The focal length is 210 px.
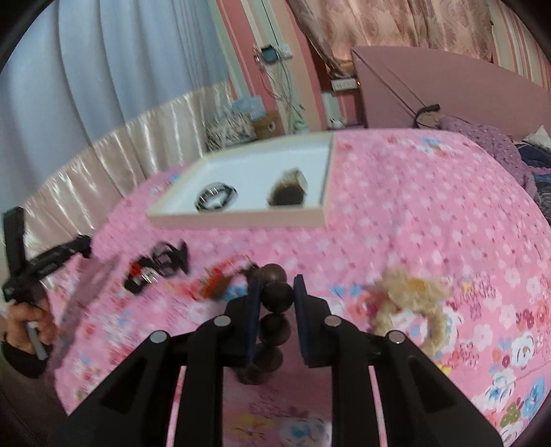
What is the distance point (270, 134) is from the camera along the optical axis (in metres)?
1.149

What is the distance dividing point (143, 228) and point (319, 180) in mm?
359

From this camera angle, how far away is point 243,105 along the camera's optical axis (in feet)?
3.759

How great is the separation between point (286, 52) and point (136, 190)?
1.080 meters

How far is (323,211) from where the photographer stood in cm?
22.6

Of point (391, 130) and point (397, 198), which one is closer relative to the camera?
point (397, 198)

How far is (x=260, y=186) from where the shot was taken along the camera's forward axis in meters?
0.359

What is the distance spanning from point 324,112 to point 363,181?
1.081 metres

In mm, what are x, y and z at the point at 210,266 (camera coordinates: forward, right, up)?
(248, -80, -50)

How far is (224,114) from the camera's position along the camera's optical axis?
1066mm

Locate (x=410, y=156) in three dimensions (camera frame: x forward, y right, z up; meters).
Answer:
(0.291, 0.227, 0.117)

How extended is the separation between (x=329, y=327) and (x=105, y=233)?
23.20 inches

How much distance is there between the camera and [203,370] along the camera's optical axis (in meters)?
0.049

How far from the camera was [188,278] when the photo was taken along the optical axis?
0.796 feet

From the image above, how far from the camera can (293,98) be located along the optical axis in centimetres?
113.3

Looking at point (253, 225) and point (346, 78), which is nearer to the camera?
point (253, 225)

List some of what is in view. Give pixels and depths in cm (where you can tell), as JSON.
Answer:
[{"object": "cream scrunchie", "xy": [410, 303], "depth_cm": 12.2}, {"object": "bead bracelet", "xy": [274, 309]}]

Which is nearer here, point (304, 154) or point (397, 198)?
point (397, 198)
